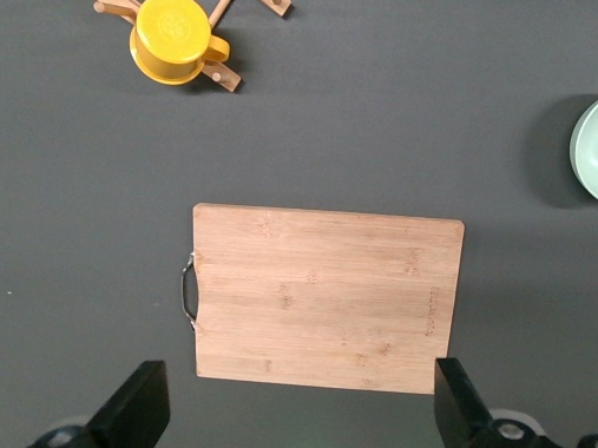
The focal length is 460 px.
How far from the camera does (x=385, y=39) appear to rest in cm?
50.8

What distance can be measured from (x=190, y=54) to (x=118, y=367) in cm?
43.9

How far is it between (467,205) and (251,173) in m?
0.266

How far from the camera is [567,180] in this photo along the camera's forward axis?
20.63 inches

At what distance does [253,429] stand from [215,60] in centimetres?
48.9

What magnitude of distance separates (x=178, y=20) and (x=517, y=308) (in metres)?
0.511

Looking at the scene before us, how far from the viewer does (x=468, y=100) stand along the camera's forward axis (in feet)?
1.687

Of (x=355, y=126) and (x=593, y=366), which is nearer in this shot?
(x=355, y=126)

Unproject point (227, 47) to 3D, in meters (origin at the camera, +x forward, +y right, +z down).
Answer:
(0.468, -0.073, -0.180)

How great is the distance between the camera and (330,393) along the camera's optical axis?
0.621 meters

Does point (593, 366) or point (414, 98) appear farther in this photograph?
point (593, 366)

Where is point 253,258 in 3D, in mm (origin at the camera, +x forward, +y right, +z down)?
(577, -56, 43)

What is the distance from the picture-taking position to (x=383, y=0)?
19.60 inches

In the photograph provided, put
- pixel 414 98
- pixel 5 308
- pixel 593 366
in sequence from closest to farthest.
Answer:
pixel 414 98, pixel 593 366, pixel 5 308

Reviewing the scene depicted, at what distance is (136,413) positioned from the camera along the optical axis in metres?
0.131

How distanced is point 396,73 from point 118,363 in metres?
0.527

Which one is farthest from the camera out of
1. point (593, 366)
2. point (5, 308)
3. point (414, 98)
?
point (5, 308)

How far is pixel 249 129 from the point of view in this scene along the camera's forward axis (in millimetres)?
549

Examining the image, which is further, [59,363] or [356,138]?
[59,363]

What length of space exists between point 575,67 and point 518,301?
0.946ft

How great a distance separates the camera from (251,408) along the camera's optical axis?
0.640 meters

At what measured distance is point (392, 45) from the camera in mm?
509

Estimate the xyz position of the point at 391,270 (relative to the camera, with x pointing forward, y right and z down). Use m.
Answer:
(0.561, 0.115, 0.057)
